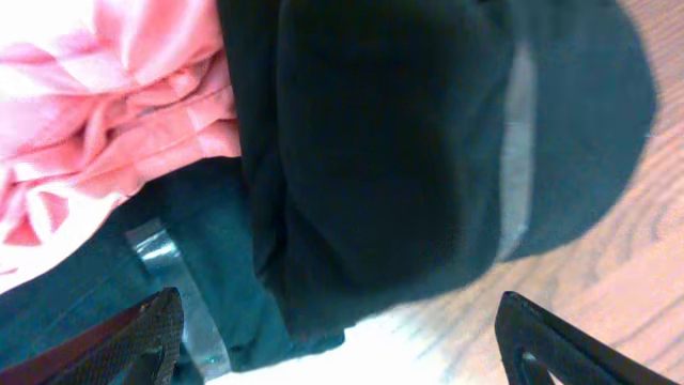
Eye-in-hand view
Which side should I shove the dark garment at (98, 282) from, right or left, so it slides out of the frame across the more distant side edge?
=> Left
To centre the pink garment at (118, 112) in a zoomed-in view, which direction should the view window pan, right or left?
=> Left
